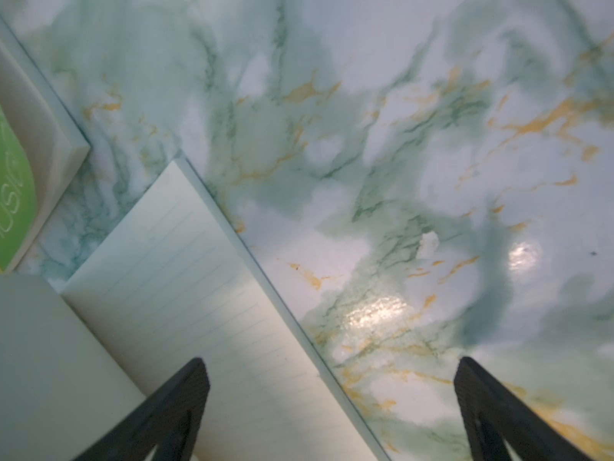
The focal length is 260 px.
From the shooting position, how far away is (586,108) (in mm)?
71

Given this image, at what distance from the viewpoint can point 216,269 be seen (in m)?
0.13

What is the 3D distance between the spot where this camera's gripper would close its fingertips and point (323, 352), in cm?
3.2

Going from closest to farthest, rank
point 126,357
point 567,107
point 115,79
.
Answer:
1. point 567,107
2. point 115,79
3. point 126,357

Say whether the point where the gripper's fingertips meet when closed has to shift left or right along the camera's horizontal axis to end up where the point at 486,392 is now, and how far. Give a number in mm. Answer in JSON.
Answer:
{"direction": "right", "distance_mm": 45}

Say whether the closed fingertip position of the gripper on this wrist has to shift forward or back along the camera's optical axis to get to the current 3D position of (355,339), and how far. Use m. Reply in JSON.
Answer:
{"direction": "forward", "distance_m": 0.023}

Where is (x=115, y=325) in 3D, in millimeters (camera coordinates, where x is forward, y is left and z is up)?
(173, 123, -57)

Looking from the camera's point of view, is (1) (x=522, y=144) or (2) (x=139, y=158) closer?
(1) (x=522, y=144)

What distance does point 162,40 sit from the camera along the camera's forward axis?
107mm

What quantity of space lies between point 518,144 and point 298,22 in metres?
0.08

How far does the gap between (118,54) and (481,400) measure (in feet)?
0.60

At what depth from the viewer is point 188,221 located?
126 millimetres

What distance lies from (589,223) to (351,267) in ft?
0.26

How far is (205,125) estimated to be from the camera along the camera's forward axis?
0.368 ft

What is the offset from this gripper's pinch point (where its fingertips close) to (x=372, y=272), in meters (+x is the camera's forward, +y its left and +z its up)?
(0.012, -0.023, 0.033)

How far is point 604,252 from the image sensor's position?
0.08 meters

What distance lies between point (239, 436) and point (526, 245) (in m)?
0.18

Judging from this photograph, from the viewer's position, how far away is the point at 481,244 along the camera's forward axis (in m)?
0.09

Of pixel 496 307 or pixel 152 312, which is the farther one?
pixel 152 312

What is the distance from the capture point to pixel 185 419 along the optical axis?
87 millimetres

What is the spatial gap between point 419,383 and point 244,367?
9.1 cm

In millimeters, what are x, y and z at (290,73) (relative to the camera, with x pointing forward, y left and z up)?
(95, 6, 55)

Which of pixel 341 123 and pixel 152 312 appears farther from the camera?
pixel 152 312

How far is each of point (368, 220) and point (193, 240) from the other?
0.281ft

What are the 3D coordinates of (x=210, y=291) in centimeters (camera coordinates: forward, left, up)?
(13.7, 5.0, -2.9)

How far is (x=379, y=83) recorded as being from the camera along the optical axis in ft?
0.28

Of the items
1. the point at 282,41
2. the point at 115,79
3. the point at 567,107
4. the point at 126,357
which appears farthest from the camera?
the point at 126,357
